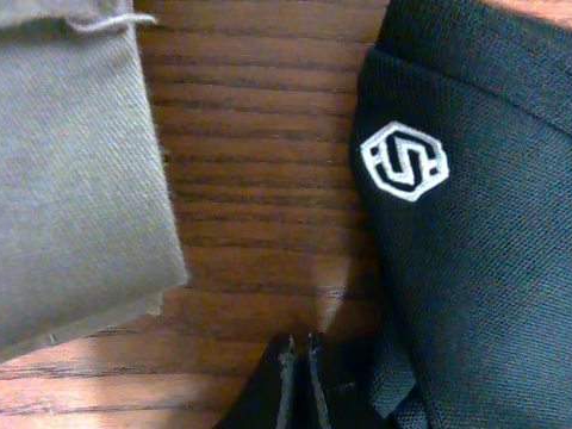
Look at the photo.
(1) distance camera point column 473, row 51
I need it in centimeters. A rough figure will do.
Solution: I'd estimate 8 centimeters.
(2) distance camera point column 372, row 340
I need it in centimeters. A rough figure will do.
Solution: I'd estimate 10 centimeters.
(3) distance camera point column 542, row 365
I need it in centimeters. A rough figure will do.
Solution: I'd estimate 8 centimeters.
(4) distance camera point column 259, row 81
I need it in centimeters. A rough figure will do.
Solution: I'd estimate 9 centimeters.
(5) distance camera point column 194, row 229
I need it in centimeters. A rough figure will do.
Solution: I'd estimate 10 centimeters.
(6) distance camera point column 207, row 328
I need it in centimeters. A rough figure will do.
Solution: I'd estimate 10 centimeters.
